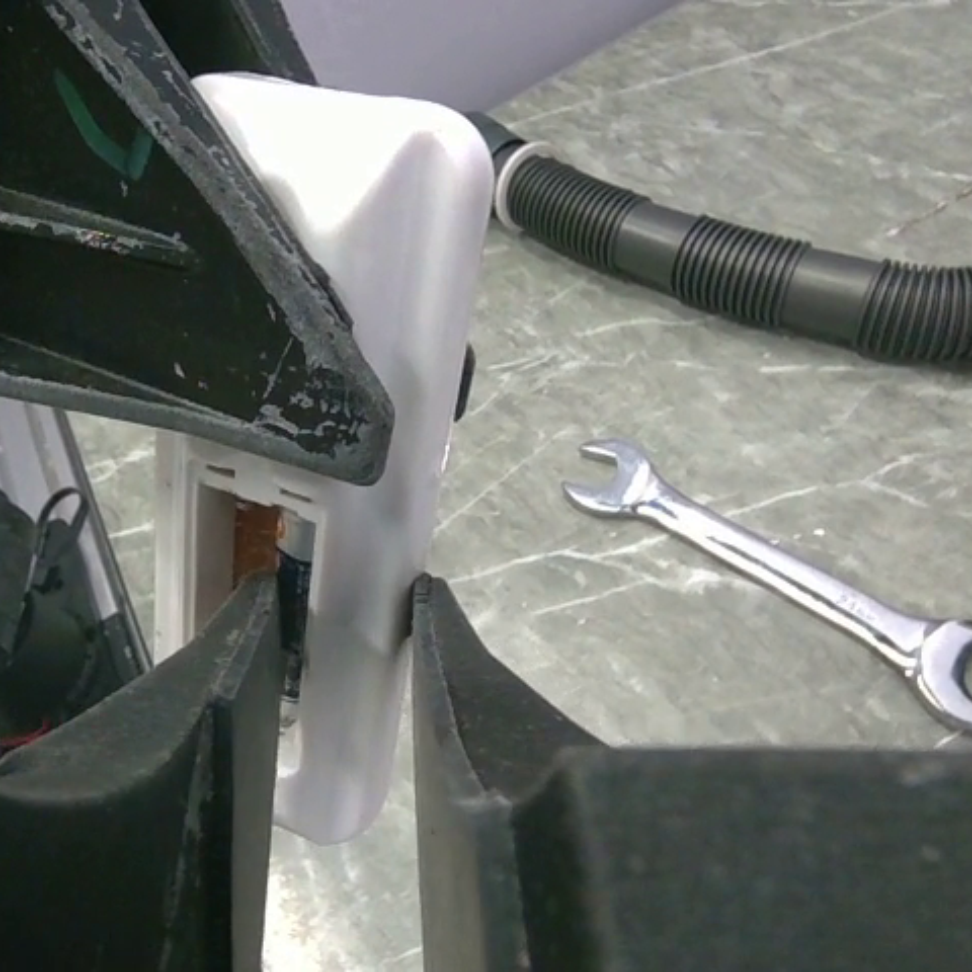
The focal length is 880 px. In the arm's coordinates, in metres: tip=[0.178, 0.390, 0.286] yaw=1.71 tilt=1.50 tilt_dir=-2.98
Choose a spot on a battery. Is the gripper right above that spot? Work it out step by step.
Battery: at (298, 531)
Going straight down, the gripper lands at: (348, 592)
Offset right in the picture ≈ -0.003 m
Offset up in the picture ≈ 0.002 m
Picture right, in the arm's axes = (cos(yaw), sin(yaw)) = (cos(1.71), sin(1.71)) = (-0.139, 0.990)
Picture up, in the arm's axes = (-sin(yaw), cos(yaw)) = (-0.990, -0.139)
Move = offset right * picture right + offset up * picture up = -0.003 * (-0.139, 0.990) + 0.002 * (-0.990, -0.139) = (-0.002, -0.003) m
Goal = tip + move = (0.178, 0.390) + (-0.002, -0.003) = (0.176, 0.387) m
Length of the move = sqrt((-0.002)^2 + (-0.003)^2) = 0.004 m
Lined up (within 0.02 m)? 0.004 < 0.02, so yes
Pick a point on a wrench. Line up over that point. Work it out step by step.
Wrench: at (924, 646)
Going straight down, the gripper lands at: (348, 592)
Offset right in the picture ≈ 0.166 m
Offset up in the picture ≈ 0.087 m (measured in the arm's xy plane; from this camera angle, the point appears below the landing spot)
Picture right, in the arm's axes = (cos(yaw), sin(yaw)) = (cos(1.71), sin(1.71)) = (-0.139, 0.990)
Picture up, in the arm's axes = (-sin(yaw), cos(yaw)) = (-0.990, -0.139)
Move = offset right * picture right + offset up * picture up = 0.166 * (-0.139, 0.990) + 0.087 * (-0.990, -0.139) = (-0.109, 0.152) m
Goal = tip + move = (0.178, 0.390) + (-0.109, 0.152) = (0.069, 0.542) m
Length of the move = sqrt((-0.109)^2 + 0.152^2) = 0.187 m
Lined up to begin with (within 0.02 m)? 0.187 >= 0.02, so no
